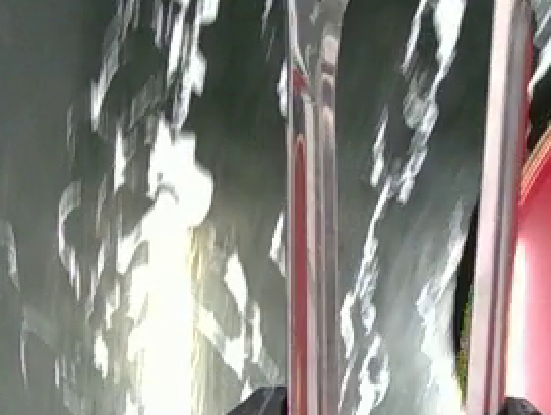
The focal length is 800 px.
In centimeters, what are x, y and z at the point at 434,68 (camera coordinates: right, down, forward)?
(6.7, -5.8, 33.7)

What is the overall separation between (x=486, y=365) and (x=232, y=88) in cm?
23.7

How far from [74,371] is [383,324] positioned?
133 millimetres

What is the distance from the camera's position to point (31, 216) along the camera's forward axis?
34.8cm

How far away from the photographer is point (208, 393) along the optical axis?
34.5cm

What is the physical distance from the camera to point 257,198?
1.123 feet

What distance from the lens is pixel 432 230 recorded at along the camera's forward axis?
0.338 meters

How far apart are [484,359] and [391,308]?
8.54 inches

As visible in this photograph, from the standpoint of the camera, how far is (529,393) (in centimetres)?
33.2

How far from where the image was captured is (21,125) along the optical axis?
348mm

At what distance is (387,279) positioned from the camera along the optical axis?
0.339 meters

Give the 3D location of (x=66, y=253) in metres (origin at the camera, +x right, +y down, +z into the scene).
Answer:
(-0.086, 0.020, 0.347)

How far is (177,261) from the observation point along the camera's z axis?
1.131 ft

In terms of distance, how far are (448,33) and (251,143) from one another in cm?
9.5

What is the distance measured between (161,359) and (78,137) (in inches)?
3.84

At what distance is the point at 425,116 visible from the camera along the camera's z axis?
33.8cm

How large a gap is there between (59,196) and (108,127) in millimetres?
35

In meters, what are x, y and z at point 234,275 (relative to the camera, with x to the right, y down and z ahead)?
(-0.016, 0.029, 0.343)
